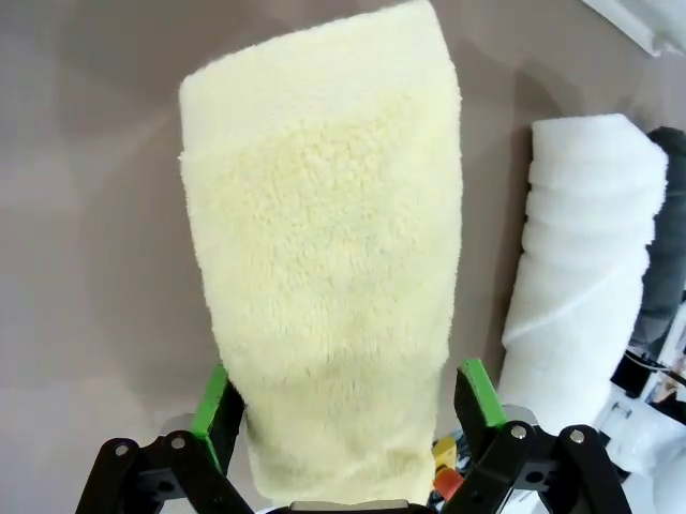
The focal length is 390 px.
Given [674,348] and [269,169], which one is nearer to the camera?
[269,169]

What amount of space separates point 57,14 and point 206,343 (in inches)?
5.53

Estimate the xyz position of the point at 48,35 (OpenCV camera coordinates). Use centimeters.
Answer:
(-9.8, -7.6, 8.6)

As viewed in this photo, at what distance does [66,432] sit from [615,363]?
29.5 centimetres

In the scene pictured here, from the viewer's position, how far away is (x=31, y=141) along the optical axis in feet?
0.316

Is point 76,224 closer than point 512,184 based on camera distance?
Yes

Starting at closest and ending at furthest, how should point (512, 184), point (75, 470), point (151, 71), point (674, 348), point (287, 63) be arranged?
point (287, 63)
point (151, 71)
point (75, 470)
point (512, 184)
point (674, 348)

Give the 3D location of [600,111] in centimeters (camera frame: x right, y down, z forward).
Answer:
(19.9, -11.7, 23.7)

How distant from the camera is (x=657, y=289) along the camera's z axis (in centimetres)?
26.7

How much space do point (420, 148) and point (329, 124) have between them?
2.0 centimetres

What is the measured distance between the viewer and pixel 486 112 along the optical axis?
0.598ft

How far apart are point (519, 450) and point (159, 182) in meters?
0.140

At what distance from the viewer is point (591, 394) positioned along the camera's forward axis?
0.190 m

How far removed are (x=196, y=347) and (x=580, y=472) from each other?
0.143m

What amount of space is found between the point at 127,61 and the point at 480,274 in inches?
8.08

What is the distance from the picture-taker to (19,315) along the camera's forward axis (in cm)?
11.0

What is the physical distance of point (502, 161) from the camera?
19.8cm

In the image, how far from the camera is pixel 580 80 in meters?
0.214

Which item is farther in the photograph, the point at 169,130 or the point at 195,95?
the point at 169,130

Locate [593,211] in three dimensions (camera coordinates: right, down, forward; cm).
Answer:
(12.4, -2.6, 16.4)

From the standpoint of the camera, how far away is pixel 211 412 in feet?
0.340

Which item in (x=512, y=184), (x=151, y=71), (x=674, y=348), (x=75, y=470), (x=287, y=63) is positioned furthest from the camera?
(x=674, y=348)

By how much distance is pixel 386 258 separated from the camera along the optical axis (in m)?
0.089
